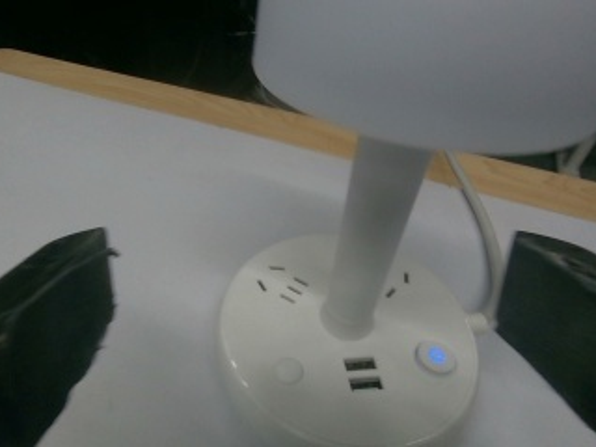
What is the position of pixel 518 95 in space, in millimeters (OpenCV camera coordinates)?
(43, -25, 82)

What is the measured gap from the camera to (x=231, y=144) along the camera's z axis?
346mm

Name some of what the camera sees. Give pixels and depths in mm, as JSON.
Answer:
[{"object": "shade", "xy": [455, 64], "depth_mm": 79}, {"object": "plain round btn", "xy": [289, 369], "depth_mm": 166}]

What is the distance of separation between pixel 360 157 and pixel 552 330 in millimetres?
69

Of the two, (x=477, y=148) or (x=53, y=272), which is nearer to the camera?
(x=53, y=272)

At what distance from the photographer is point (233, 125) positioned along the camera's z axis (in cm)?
39.8

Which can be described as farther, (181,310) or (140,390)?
(181,310)

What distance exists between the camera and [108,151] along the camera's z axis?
0.32 metres

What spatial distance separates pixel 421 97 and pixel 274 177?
0.774ft

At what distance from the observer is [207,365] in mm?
193

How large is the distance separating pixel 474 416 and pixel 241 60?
1.70 metres

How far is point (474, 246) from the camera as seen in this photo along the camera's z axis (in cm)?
28.1

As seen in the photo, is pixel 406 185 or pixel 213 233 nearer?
pixel 406 185

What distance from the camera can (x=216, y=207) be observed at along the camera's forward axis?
0.925 feet

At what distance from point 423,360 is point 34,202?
0.26 m

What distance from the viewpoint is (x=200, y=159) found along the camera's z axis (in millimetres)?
324

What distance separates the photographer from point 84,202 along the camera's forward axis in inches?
10.71

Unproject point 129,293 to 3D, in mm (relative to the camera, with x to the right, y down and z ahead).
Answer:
(-95, 39, 220)
